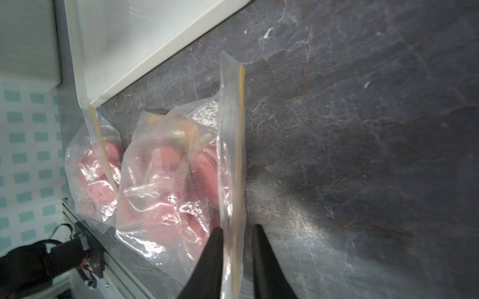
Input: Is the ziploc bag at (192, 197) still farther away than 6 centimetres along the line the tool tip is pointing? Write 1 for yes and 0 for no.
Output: 0
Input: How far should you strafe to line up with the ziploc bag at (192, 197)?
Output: Left: 3.4 centimetres
